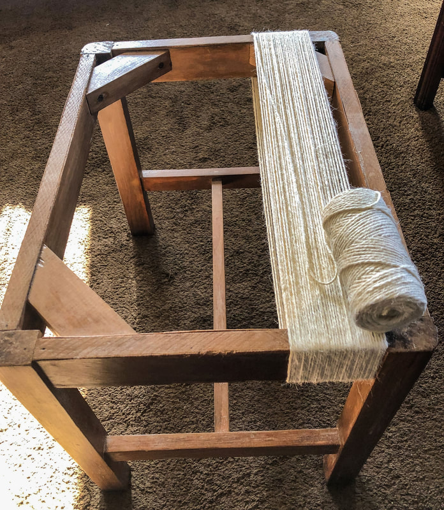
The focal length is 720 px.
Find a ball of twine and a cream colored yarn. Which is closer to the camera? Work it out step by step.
Ball of twine: at (373, 261), depth ≈ 63.6 cm
Cream colored yarn: at (299, 212), depth ≈ 76.7 cm
Compare the depths: 63.6 < 76.7
Closer: ball of twine
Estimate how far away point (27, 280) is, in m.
0.699
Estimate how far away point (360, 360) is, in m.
0.660
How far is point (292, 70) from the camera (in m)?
0.910
